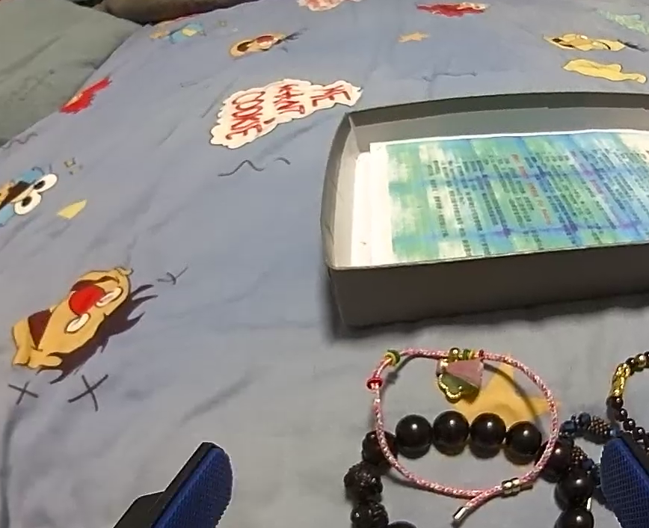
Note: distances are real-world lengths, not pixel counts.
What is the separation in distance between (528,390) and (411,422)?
0.053 m

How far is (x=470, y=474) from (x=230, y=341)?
129 millimetres

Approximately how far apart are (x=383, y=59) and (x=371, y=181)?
284mm

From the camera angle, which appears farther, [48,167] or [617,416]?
[48,167]

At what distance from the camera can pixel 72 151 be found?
0.481 metres

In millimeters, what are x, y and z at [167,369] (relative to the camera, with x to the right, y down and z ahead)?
(-79, 49, 214)

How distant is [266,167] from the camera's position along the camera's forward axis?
35.8 cm

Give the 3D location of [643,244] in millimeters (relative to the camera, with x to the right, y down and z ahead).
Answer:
(139, -12, 168)

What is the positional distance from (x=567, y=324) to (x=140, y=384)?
20.7cm

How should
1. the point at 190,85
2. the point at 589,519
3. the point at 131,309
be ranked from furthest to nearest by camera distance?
the point at 190,85 > the point at 131,309 > the point at 589,519

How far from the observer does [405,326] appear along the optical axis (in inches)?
8.26

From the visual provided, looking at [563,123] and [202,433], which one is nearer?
[202,433]

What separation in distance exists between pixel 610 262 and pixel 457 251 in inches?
3.30

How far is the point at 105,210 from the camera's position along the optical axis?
365 millimetres

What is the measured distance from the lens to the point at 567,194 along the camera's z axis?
0.868 ft

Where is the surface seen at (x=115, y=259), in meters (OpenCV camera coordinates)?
(-0.153, -0.007, 0.312)

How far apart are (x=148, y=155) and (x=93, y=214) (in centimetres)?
9.0

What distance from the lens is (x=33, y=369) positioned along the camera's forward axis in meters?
0.232

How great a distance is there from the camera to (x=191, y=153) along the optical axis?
1.329ft

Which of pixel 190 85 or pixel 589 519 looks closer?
pixel 589 519

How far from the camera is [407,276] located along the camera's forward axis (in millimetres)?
192

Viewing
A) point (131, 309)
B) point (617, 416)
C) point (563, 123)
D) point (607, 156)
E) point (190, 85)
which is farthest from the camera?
point (190, 85)

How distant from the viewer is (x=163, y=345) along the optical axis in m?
0.227
